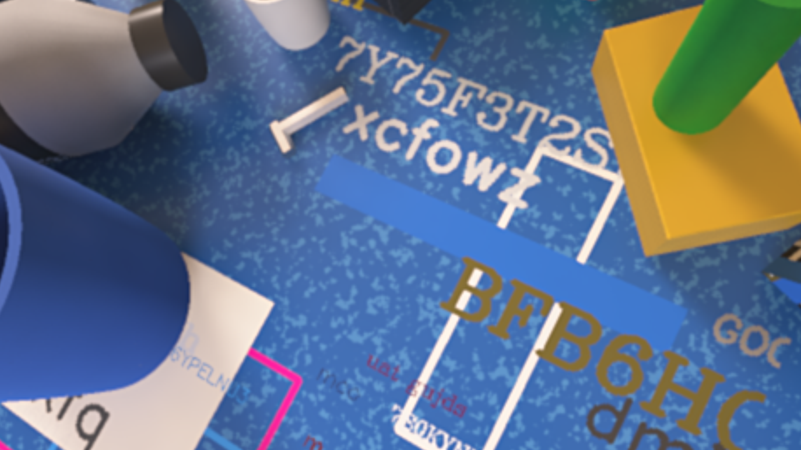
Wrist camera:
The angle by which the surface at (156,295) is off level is 87°.
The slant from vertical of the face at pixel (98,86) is 27°.
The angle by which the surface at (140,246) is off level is 87°.
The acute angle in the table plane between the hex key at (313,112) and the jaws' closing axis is 27°.
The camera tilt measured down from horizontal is 70°.
